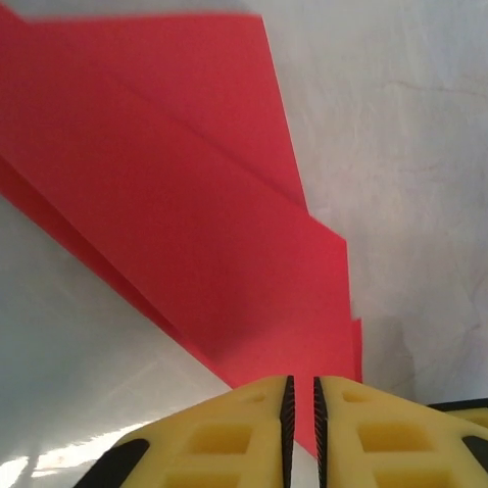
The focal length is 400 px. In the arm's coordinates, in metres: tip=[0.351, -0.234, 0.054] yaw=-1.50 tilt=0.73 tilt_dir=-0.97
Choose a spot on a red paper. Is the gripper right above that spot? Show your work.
Red paper: pixel (246, 276)
Going straight down, the gripper lands at: (233, 352)
Gap right in the image ≈ 0.005 m
Gap up in the image ≈ 0.024 m
Image right, in the arm's axes = (cos(yaw), sin(yaw)) = (cos(-1.50), sin(-1.50)) = (0.071, -0.997)
Image up, in the arm's axes = (-sin(yaw), cos(yaw)) = (0.997, 0.071)
Move = gap right · image right + gap up · image up = 0.005 · (0.071, -0.997) + 0.024 · (0.997, 0.071) = (0.024, -0.003) m
Target = tip + move = (0.351, -0.234) + (0.024, -0.003) = (0.375, -0.237) m
Length of the move = √(0.024² + (-0.003)²) = 0.024 m
Lined up (within 0.02 m)? 0.024 ≥ 0.02, so no
